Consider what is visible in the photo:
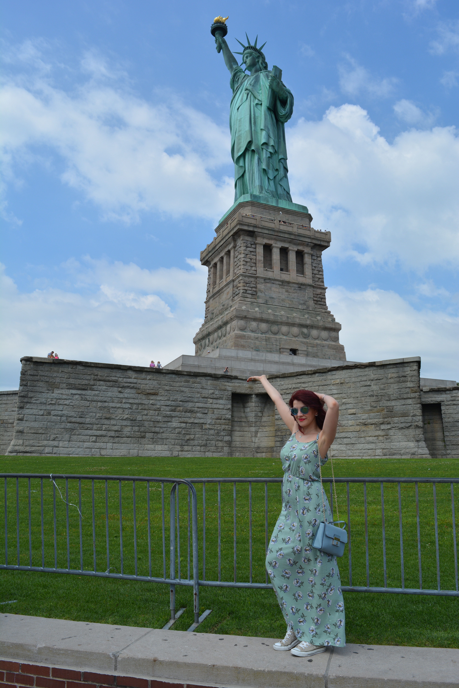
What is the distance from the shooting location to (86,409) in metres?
20.6

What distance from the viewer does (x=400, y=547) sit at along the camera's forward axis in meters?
4.57

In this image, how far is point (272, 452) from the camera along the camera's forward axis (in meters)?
22.9

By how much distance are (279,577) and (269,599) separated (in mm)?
1382

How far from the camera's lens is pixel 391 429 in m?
19.2

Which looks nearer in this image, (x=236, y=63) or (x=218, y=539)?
(x=218, y=539)

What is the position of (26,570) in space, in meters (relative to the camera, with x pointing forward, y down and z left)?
(5.39, 2.28, 2.04)

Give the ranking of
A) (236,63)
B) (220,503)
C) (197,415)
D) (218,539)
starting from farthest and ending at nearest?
(236,63) > (197,415) > (220,503) > (218,539)

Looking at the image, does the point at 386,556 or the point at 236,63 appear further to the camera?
the point at 236,63

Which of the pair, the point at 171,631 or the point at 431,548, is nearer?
the point at 171,631

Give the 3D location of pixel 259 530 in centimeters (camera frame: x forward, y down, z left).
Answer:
(742, 259, -41)

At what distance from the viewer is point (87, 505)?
891cm

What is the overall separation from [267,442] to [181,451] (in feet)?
12.9

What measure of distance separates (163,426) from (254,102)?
90.1 ft

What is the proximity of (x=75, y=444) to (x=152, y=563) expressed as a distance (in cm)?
1502

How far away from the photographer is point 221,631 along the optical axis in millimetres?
4367

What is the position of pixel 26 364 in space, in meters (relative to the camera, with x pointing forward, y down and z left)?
(20.05, 0.78, 7.59)

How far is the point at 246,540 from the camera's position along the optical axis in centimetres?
685

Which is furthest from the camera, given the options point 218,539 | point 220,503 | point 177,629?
point 220,503

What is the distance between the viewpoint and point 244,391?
23.6 meters

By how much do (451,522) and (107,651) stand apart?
5148 millimetres

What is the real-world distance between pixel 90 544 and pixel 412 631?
13.7ft

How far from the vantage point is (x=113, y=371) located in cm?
2123
